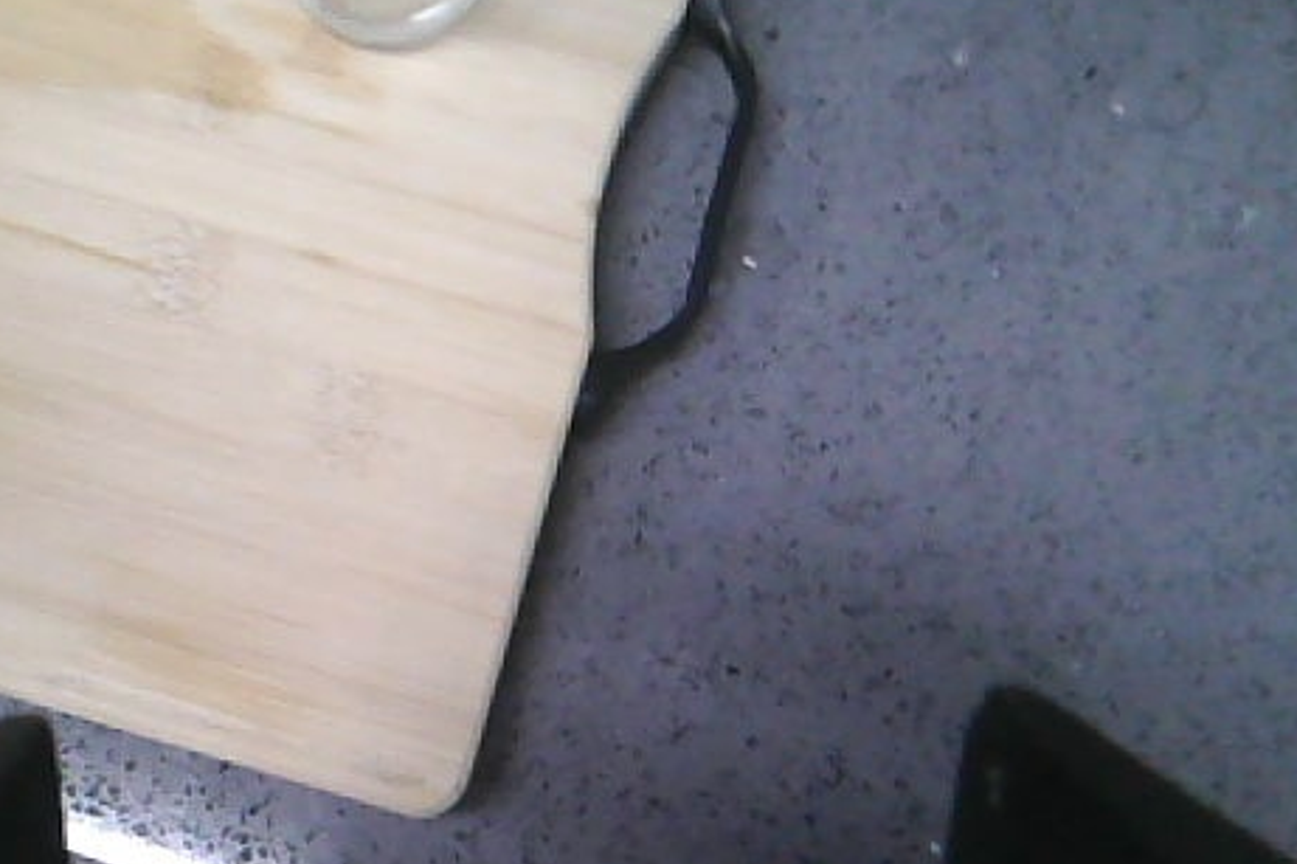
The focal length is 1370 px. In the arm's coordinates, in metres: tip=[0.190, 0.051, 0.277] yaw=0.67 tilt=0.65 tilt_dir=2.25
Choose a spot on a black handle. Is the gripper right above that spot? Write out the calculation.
Black handle: at (735, 150)
Going straight down, the gripper lands at: (535, 828)
Offset right in the picture ~ 0.050 m
Offset up in the picture ~ 0.142 m
Picture right, in the arm's axes = (cos(yaw), sin(yaw)) = (cos(0.67), sin(0.67)) = (0.784, 0.621)
Picture up, in the arm's axes = (-sin(yaw), cos(yaw)) = (-0.621, 0.784)
Move = offset right * picture right + offset up * picture up = 0.050 * (0.784, 0.621) + 0.142 * (-0.621, 0.784) = (-0.049, 0.142) m
Target = tip + move = (0.190, 0.051) + (-0.049, 0.142) = (0.141, 0.193) m
Length of the move = sqrt((-0.049)**2 + 0.142**2) = 0.150 m
Lined up (within 0.02 m)? 0.150 >= 0.02, so no
